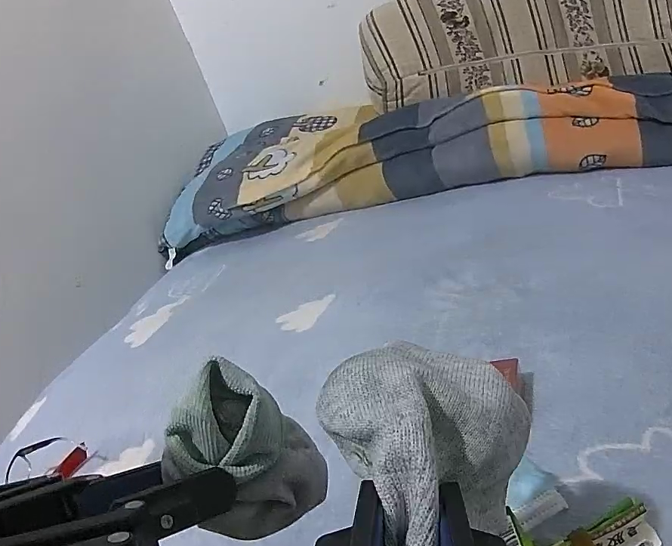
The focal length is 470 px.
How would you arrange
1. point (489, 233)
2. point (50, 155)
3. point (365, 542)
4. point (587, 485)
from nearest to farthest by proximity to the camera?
1. point (365, 542)
2. point (587, 485)
3. point (489, 233)
4. point (50, 155)

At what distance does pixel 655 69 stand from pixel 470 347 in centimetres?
76.1

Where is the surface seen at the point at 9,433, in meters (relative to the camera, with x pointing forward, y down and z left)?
(0.661, 0.246, 0.615)

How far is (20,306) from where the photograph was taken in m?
0.789

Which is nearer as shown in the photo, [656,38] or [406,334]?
[406,334]

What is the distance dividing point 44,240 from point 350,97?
83.8cm

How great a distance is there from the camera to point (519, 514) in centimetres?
19.1

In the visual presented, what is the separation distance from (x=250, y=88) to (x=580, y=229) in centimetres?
108.9

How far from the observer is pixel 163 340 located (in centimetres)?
71.3

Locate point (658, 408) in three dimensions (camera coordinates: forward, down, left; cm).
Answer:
(25.3, 8.5, -22.1)

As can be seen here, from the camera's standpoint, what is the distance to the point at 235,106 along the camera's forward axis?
136.2 cm

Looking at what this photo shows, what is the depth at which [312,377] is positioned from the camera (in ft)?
1.484

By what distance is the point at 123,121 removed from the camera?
107.5 cm

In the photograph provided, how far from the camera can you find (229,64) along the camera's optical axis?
1294mm

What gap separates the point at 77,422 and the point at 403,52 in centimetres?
94.0

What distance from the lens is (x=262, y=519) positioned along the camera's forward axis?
0.577 ft

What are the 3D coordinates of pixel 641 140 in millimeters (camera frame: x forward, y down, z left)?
(625, -247, -482)

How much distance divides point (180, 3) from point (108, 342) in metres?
1.067

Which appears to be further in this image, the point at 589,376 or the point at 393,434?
the point at 589,376

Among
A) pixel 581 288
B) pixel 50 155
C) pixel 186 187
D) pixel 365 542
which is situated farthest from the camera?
pixel 186 187

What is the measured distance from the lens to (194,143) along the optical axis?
1.292 m

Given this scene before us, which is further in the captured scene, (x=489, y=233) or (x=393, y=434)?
(x=489, y=233)
